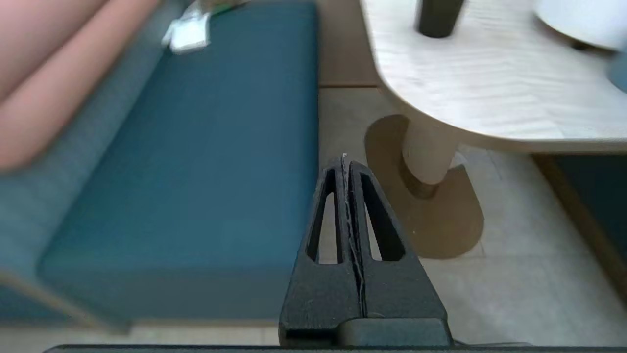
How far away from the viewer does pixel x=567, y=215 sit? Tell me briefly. 1.154m.
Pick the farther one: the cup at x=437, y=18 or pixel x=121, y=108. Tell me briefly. Pixel x=121, y=108, by depth.
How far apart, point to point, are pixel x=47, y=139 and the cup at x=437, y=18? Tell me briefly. About 0.658m apart.
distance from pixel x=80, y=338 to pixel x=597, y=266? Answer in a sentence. I get 1.582m.
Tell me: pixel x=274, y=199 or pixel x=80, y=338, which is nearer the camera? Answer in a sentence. Pretty sure it's pixel x=274, y=199.
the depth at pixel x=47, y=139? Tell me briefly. 0.535m.
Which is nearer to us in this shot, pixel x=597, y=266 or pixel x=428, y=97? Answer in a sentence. Pixel x=428, y=97 is closest.
